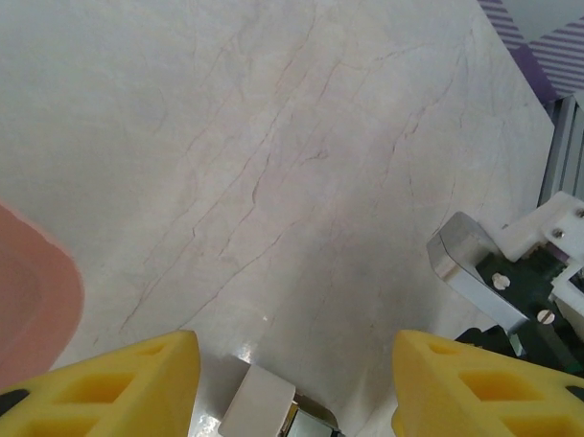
the coral-pink tray at (30, 303) left-right relation to gripper: left
Euclidean distance to the pale block at (260, 408) from fingertips (inches): 3.3
forward distance from fingertips along the approach axis to the white bracket at (566, 231) (inches): 1.6
